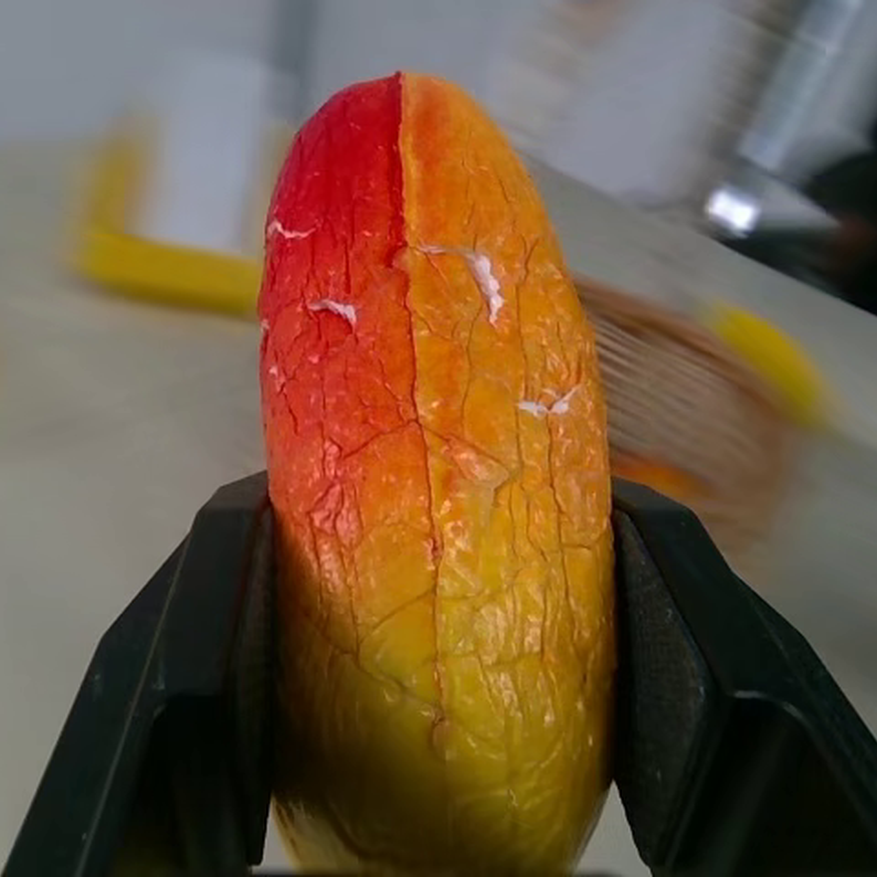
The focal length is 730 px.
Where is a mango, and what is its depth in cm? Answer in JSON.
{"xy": [432, 512], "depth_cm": 6.6}
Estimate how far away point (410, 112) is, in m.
0.081
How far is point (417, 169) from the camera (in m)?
0.077
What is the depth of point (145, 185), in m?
0.475
